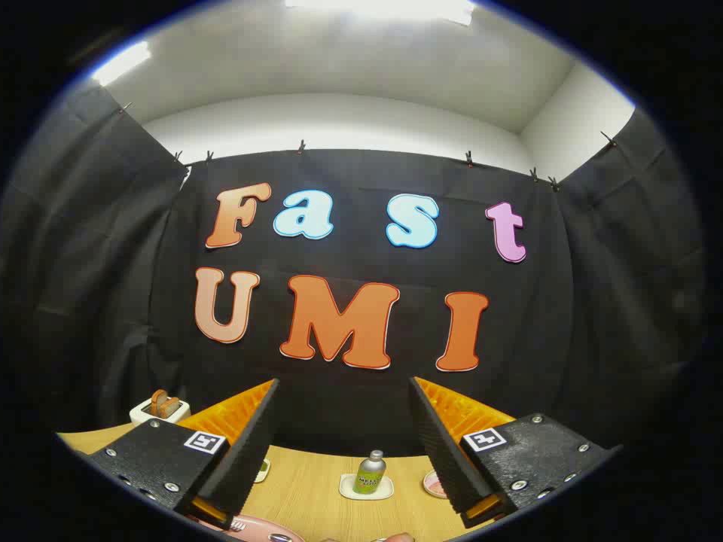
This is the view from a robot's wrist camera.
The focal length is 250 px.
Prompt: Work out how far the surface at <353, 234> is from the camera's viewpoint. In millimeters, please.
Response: 831 millimeters

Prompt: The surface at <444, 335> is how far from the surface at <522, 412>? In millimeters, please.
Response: 538 millimeters

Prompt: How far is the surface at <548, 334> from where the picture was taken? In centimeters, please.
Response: 71.1 centimeters

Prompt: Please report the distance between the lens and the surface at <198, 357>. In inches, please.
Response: 29.0 inches

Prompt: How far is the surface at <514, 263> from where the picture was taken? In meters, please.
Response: 0.797 meters

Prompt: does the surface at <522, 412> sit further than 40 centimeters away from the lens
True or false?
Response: True

